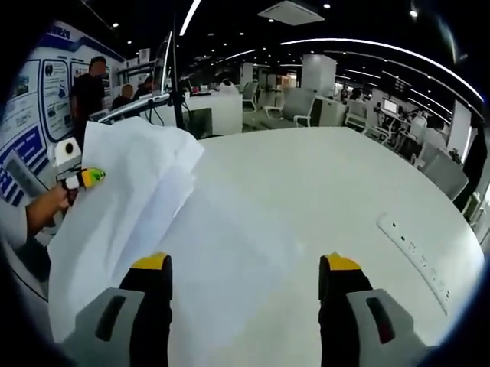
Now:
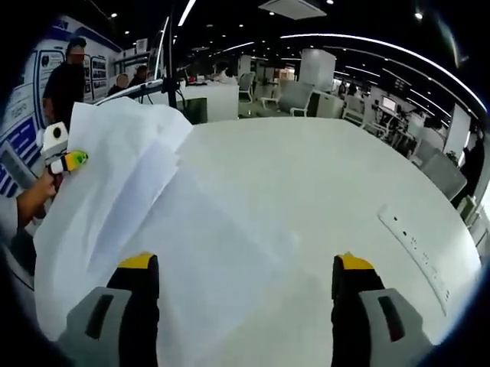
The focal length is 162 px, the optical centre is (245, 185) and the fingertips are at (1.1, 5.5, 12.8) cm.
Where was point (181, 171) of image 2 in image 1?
[196, 187]
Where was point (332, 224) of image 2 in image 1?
[332, 232]
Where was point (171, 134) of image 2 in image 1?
[185, 155]
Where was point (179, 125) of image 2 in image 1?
[192, 148]
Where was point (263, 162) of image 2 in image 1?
[270, 176]
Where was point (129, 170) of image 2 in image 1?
[150, 190]
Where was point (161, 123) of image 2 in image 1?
[176, 145]
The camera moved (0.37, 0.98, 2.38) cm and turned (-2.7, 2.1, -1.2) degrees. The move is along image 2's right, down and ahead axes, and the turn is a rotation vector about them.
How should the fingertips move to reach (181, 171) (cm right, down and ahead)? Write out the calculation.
Same point in image 1: (196, 187)
Lens distortion: small
Corrected for the turn = (196, 187) rotated by (2.7, -2.1, 1.2) degrees = (189, 178)
Disparity in x = 189 − 181 = 8 px, too small to triangulate
Depth by eye ≈ 24.9 cm
Right of the camera ≈ -10.4 cm
Down from the camera ≈ -2.3 cm
Offset = (right, down, depth) − fingertips = (-10.4, -2.3, 24.9) − (1.1, 5.5, 12.8) = (-11.5, -7.8, 12.1) cm
Between the fingers? no
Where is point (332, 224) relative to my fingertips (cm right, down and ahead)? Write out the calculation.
Same point in image 1: (332, 232)
Lens distortion: too large to triangulate
Depth by eye ≈ 18.2 cm
Right of the camera ≈ 11.2 cm
Down from the camera ≈ 5.0 cm
Offset = (right, down, depth) − fingertips = (11.2, 5.0, 18.2) − (1.1, 5.5, 12.8) = (10.1, -0.5, 5.4) cm
Between the fingers? no
